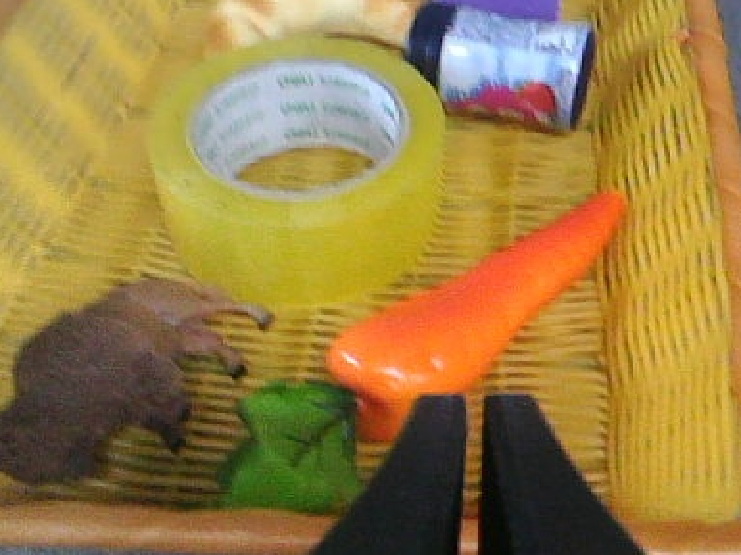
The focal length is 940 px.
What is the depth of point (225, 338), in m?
0.343
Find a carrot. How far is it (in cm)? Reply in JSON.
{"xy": [436, 340], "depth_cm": 30.4}
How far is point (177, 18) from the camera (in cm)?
46.5
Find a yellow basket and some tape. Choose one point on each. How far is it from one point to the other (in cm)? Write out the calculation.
Yellow basket: at (10, 206), depth ≈ 35.3 cm
Tape: at (321, 244), depth ≈ 32.9 cm
Offset in the image plane ≈ 11.9 cm
Depth offset = 35.3 − 32.9 = 2.4 cm
Straight-line distance = √(offset in the image plane² + depth offset²) = √(11.9² + 2.4²) = 12.1 cm
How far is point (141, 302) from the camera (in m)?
0.325
